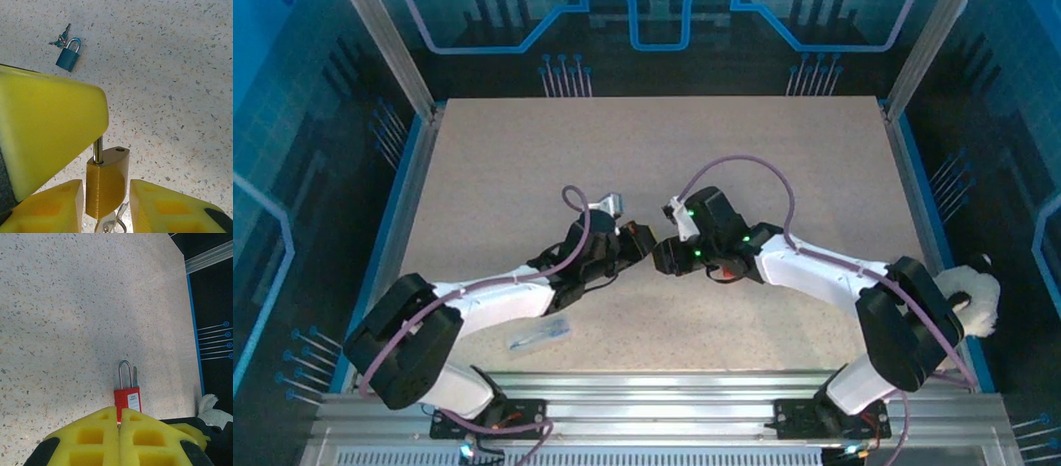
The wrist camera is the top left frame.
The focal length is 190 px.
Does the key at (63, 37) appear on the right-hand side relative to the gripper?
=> No
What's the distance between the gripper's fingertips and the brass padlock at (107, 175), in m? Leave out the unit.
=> 0.009
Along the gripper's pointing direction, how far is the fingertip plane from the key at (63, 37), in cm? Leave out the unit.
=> 20.3
